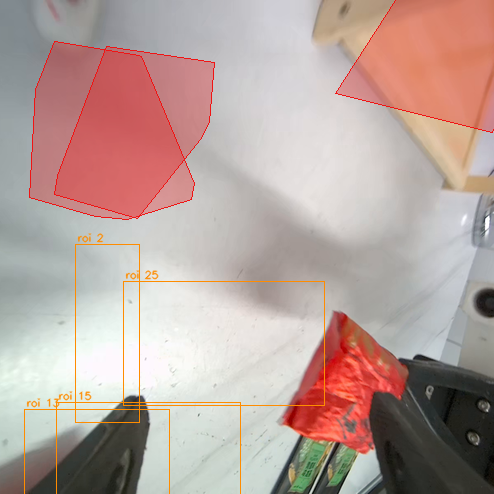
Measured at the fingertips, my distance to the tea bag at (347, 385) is 2.3 inches.
